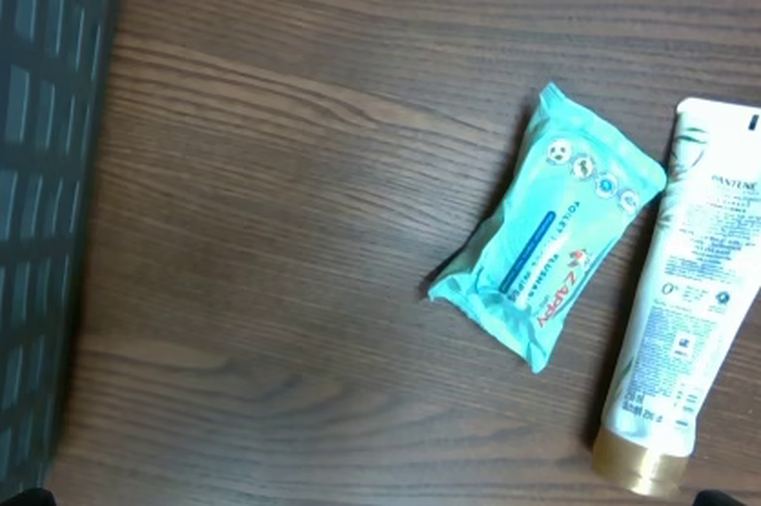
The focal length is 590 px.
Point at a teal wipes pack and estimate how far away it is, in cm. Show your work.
Position in the image: (588, 179)
Opposite edges: (479, 325), (613, 125)
Apparent size = sqrt((613 - 479)**2 + (325 - 125)**2) = 241 px
Real size ~ 12.5 cm
Distance from the camera = focal length * real size / apparent size = 590 * 12.5 / 241 = 30.6 cm
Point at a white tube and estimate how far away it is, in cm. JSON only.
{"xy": [750, 151], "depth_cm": 31.7}
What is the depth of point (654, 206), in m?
0.333
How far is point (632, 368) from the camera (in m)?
0.320
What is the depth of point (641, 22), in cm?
32.0
